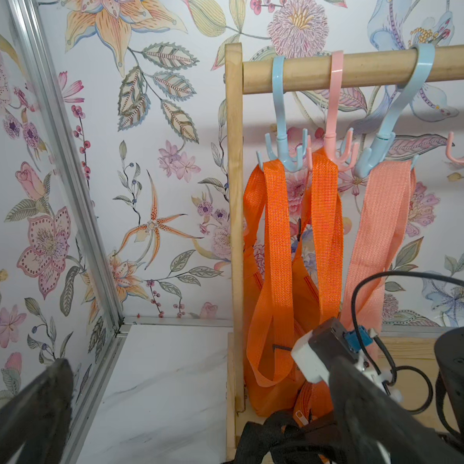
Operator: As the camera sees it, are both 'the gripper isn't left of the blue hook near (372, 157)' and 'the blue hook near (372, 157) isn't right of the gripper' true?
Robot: No.
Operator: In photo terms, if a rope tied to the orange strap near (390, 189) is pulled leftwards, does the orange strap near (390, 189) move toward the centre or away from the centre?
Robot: Toward the centre.
